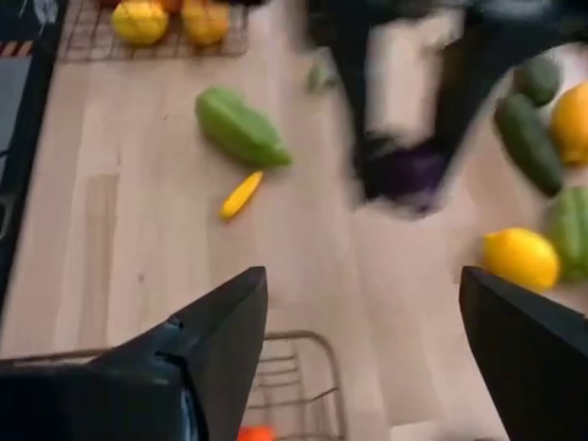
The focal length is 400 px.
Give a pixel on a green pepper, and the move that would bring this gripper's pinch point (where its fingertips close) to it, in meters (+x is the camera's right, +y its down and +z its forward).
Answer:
[583,233], offset (0.247, -0.007, 0.237)

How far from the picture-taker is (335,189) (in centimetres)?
43.8

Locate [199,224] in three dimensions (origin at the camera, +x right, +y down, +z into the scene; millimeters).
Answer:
(-98, 5, 426)

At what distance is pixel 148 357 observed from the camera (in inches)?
2.48

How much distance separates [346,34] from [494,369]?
0.116 m

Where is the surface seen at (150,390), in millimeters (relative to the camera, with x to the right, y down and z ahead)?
(-18, 21, 51)

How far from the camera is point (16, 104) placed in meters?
0.511

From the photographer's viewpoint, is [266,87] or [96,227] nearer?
[96,227]

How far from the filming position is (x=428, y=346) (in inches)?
14.07

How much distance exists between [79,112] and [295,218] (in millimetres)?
304

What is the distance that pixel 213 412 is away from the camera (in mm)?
71

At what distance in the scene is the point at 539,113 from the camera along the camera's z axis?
0.457 metres

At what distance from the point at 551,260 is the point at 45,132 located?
1.845ft

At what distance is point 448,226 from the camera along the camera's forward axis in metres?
0.412

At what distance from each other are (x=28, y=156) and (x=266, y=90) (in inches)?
11.15

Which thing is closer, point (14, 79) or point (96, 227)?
point (96, 227)

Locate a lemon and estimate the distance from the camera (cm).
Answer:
(521, 256), 34.4 cm

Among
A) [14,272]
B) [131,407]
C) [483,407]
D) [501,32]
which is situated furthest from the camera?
[14,272]

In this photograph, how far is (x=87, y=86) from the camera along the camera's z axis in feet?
1.721
